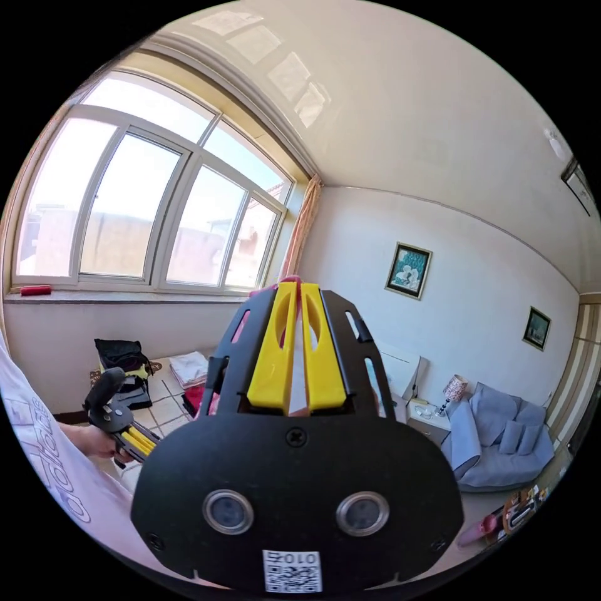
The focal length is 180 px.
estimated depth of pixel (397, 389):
6.3 ft.
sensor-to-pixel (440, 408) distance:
5.4 ft.
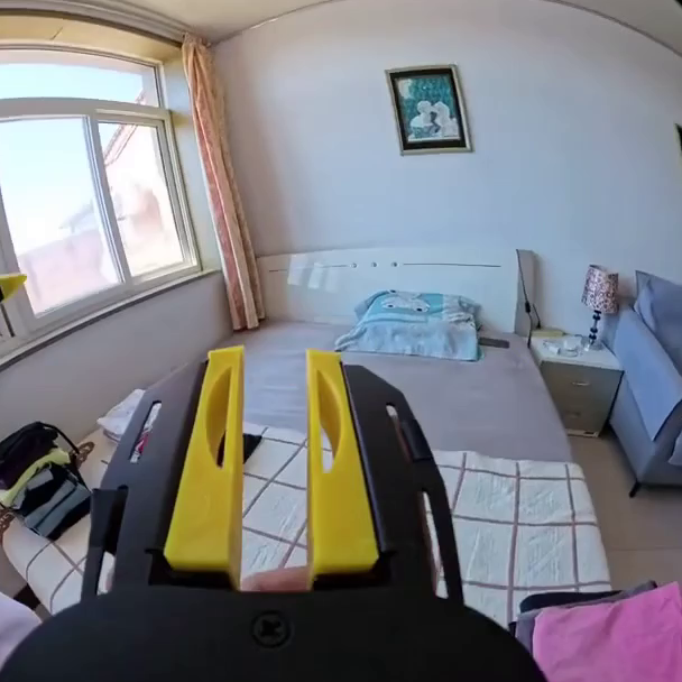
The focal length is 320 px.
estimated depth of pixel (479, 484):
2.8 ft.
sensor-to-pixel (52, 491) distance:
2.2 ft.
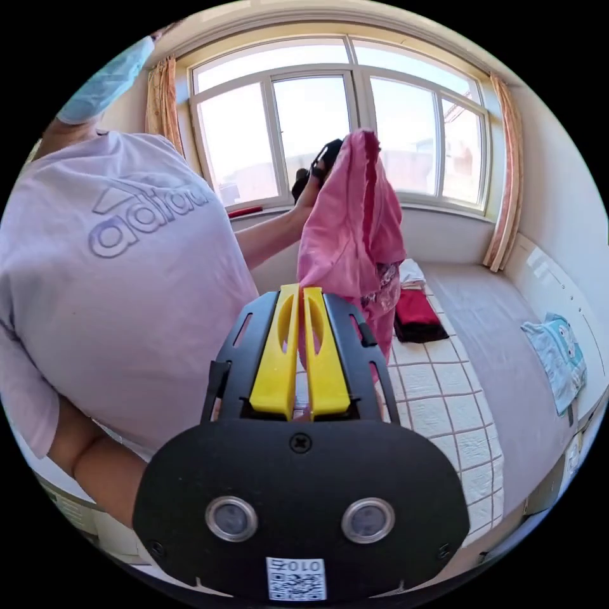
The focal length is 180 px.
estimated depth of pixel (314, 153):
4.1 ft.
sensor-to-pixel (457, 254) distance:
4.8 ft.
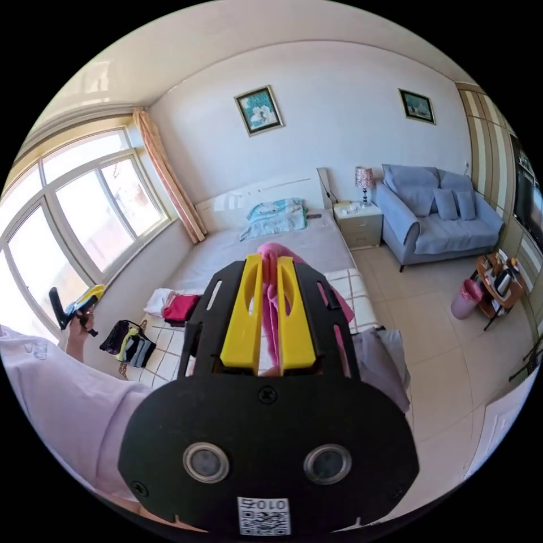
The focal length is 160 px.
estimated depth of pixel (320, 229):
5.2 ft.
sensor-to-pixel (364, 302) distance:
2.6 ft.
